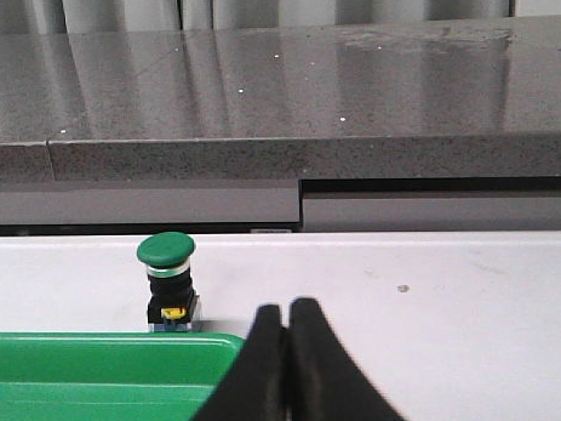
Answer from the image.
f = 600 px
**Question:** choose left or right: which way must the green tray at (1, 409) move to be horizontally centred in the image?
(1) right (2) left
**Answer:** (1) right

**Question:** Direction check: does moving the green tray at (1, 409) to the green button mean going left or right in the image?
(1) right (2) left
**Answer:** (1) right

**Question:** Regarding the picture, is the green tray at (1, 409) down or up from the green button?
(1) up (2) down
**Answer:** (2) down

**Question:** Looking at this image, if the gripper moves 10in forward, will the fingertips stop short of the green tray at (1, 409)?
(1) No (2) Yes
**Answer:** (1) No

